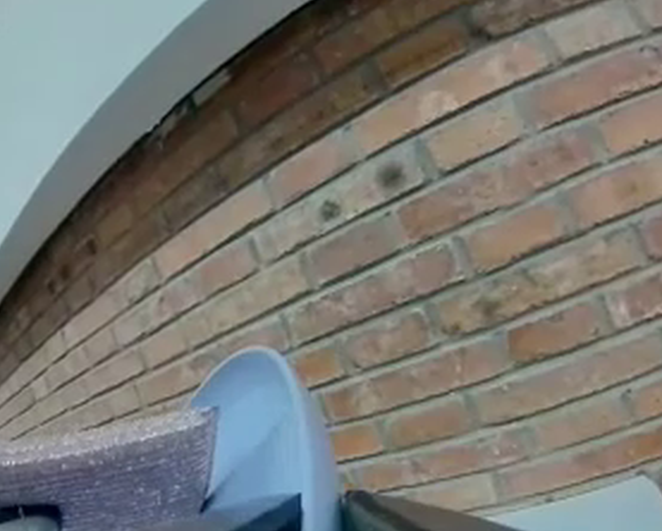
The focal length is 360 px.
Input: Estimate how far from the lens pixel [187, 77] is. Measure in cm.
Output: 42.5 cm
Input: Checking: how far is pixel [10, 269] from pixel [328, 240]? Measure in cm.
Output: 67.3 cm
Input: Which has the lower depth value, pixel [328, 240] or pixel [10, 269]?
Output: pixel [328, 240]
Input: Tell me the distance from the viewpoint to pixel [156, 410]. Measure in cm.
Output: 59.5 cm
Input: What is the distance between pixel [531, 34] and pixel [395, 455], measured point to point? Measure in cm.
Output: 54.2 cm
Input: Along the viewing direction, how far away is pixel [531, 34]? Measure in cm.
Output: 34.7 cm
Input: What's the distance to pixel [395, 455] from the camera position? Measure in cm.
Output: 44.0 cm
